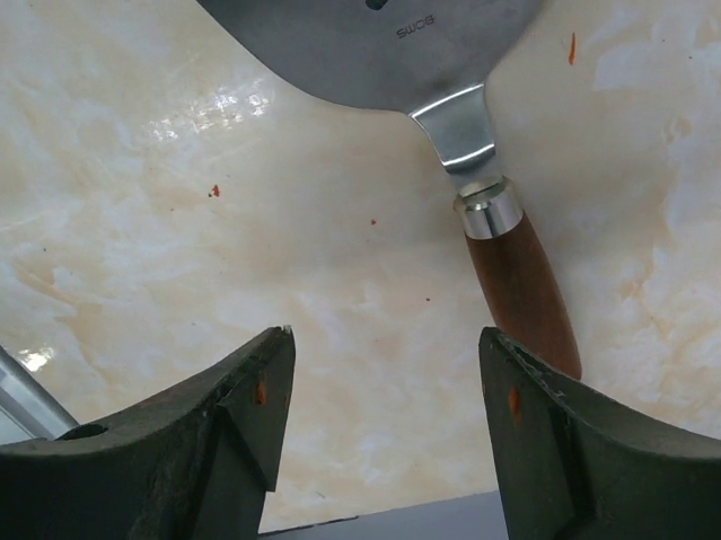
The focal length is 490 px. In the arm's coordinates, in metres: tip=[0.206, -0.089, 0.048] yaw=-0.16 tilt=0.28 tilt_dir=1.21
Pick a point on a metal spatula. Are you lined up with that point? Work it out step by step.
Metal spatula: pixel (383, 54)
Spot straight below the gripper: (378, 270)
Offset right in the picture ≈ 0.002 m
Offset up in the picture ≈ 0.075 m
Picture right, in the arm's axes = (cos(yaw), sin(yaw)) = (cos(-0.16), sin(-0.16)) = (0.987, -0.159)
Picture up, in the arm's axes = (-sin(yaw), cos(yaw)) = (0.159, 0.987)
Move = offset right × picture right + offset up × picture up = 0.002 × (0.987, -0.159) + 0.075 × (0.159, 0.987) = (0.014, 0.074) m
Target = tip + move = (0.206, -0.089) + (0.014, 0.074) = (0.220, -0.015) m
Distance to move = √(0.014² + 0.074²) = 0.075 m
Lined up (within 0.02 m)? 0.075 ≥ 0.02, so no
